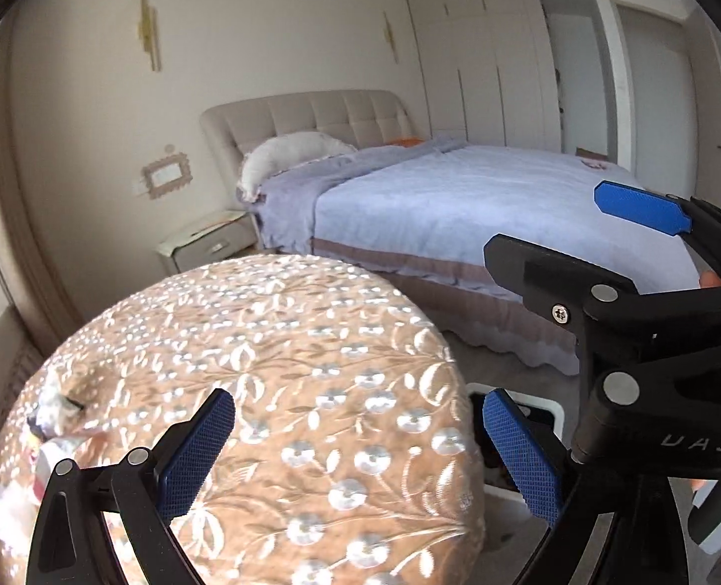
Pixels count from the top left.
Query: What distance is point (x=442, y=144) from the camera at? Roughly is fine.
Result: 2.06m
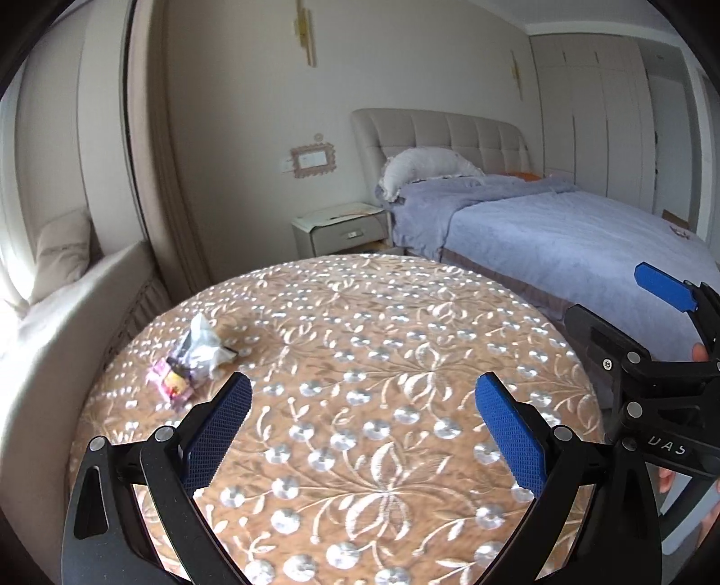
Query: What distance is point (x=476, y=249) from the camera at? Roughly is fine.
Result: 1.03m
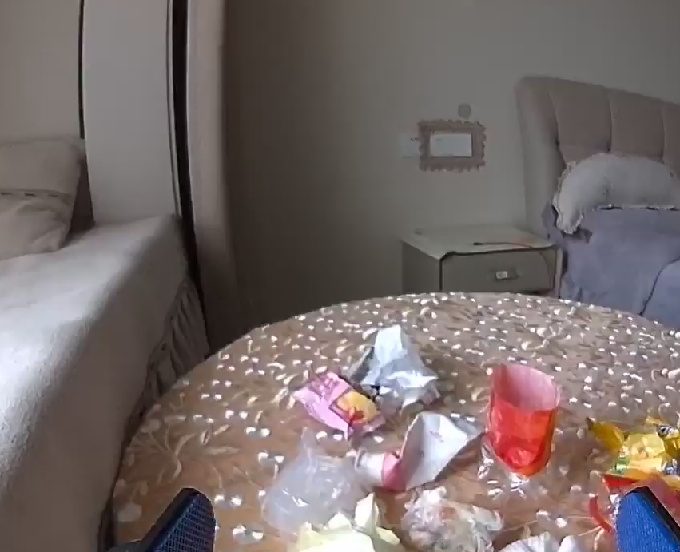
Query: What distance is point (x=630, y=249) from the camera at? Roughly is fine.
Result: 1.29m
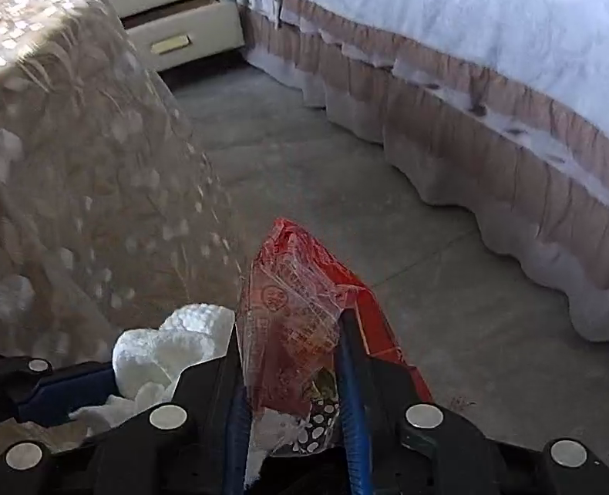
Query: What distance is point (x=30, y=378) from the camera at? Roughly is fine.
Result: 0.13m
